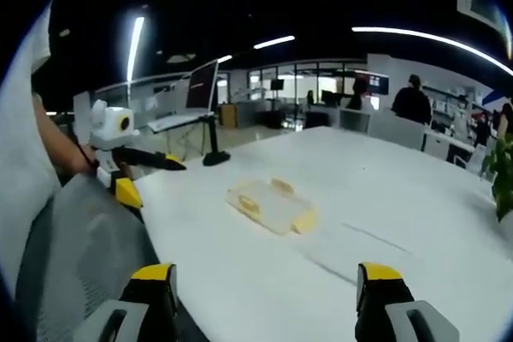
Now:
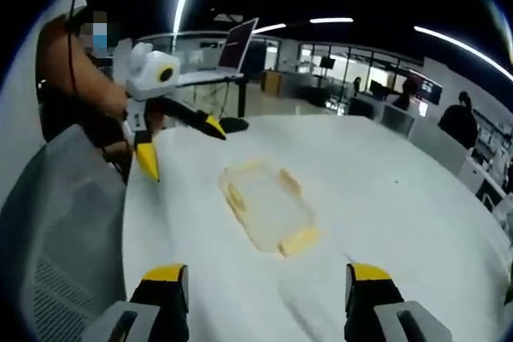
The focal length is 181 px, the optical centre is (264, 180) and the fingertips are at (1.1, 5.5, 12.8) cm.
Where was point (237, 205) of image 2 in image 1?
[250, 210]
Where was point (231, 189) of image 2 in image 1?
[243, 199]
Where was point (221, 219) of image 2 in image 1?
[239, 223]
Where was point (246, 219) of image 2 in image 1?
[260, 217]
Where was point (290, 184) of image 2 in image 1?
[283, 187]
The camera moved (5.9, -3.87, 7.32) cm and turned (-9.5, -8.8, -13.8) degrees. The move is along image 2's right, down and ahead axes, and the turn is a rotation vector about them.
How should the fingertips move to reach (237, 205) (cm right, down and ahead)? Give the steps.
In image 1: (250, 210)
Lens distortion: small
Without the rotation = (250, 210) rotated by (9.5, 8.8, 13.8) degrees = (275, 179)
Parallax in x = 275 - 237 = 38 px
Pixels from centre = 275 - 264 = 11 px
Depth = (focal length · move right - pixels from centre · move ahead) / parallax = (181 · 5.9 - 11 · 7.32) / 38 = (1067.9 - 80.52) / 38 = 987.38 / 38 = 26.0 cm
Right of the camera = (x - centre x) · depth / focal length = (237 - 264) · 26.0 / 181 = -3.9 cm
Down from the camera = (y - centre y) · depth / focal length = (205 - 180) · 26.0 / 181 = 3.6 cm
Offset = (right, down, depth) - fingertips = (-3.9, 3.6, 26.0) - (1.1, 5.5, 12.8) = (-5.0, -1.9, 13.2) cm
Between the fingers? no
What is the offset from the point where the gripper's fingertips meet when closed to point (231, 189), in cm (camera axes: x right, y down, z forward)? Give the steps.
In image 1: (243, 199)
Lens distortion: small
Without the rotation = (243, 199) rotated by (9.5, 8.8, 13.8) degrees = (270, 167)
Parallax in x = 270 - 231 = 39 px
Pixels from centre = 270 - 264 = 6 px
Depth = (focal length · move right - pixels from centre · move ahead) / parallax = (181 · 5.9 - 6 · 7.32) / 39 = (1067.9 - 43.92) / 39 = 1023.98 / 39 = 26.3 cm
Right of the camera = (x - centre x) · depth / focal length = (231 - 264) · 26.3 / 181 = -4.8 cm
Down from the camera = (y - centre y) · depth / focal length = (189 - 180) · 26.3 / 181 = 1.3 cm
Offset = (right, down, depth) - fingertips = (-4.8, 1.3, 26.3) - (1.1, 5.5, 12.8) = (-5.9, -4.2, 13.5) cm
Between the fingers? no
